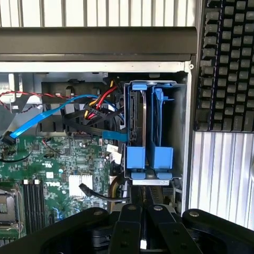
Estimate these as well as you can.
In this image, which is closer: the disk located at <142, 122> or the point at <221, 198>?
the disk located at <142, 122>
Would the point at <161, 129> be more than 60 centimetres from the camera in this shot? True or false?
false
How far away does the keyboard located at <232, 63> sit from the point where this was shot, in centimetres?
34.4 centimetres
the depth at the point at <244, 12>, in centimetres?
33.6 centimetres
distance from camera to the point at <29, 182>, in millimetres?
375 millimetres
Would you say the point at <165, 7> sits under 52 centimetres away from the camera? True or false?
true
